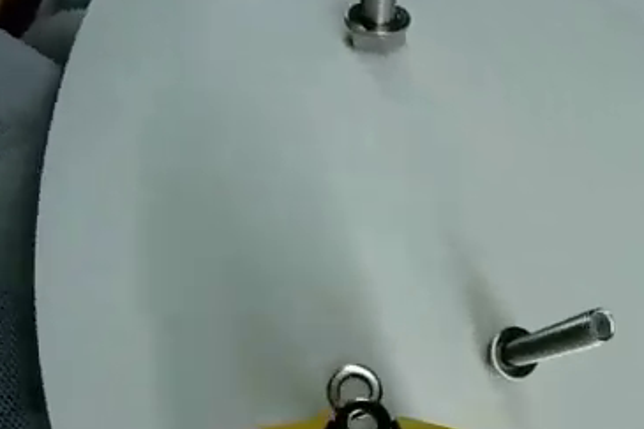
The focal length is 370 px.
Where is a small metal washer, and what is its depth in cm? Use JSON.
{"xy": [350, 373], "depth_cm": 12.4}
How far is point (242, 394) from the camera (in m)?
0.122
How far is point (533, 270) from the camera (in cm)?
13.9
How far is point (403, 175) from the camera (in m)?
0.153
